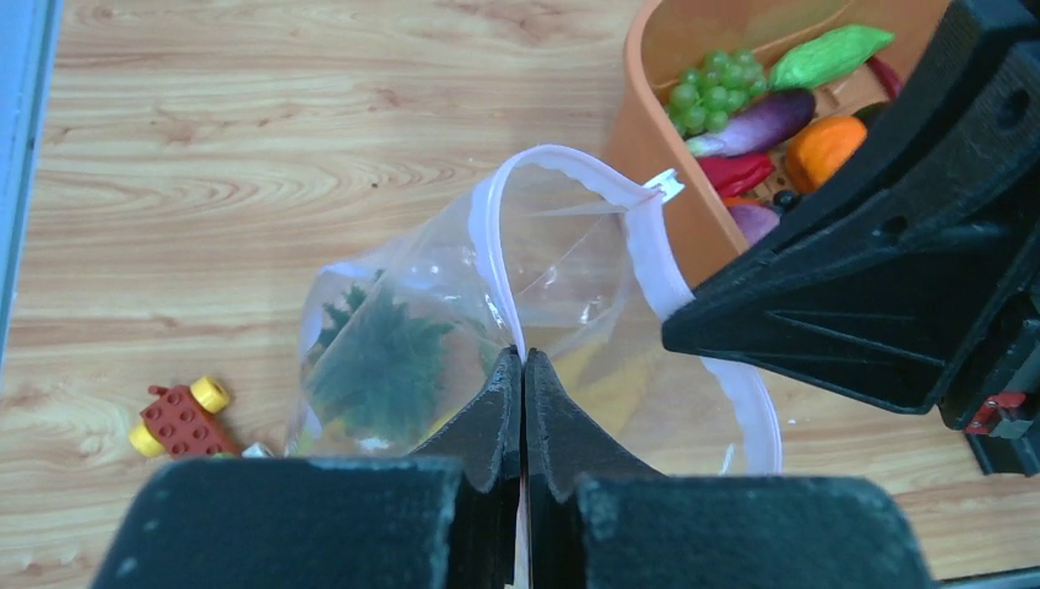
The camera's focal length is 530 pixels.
Operator: How far would I have to move to get from the orange tub at x=681, y=27 to the purple eggplant at x=778, y=117 in a straight line?
[A] 3.0 inches [B] 5.1 inches
Robot: B
Operator: Ignore everything else; how wide is the purple eggplant at x=778, y=117?
[A] 2.1 inches [B] 1.5 inches
Robot: B
Operator: Estimate the camera's range to the orange tub at x=681, y=27.
[A] 8.3 inches [B] 15.6 inches
Robot: B
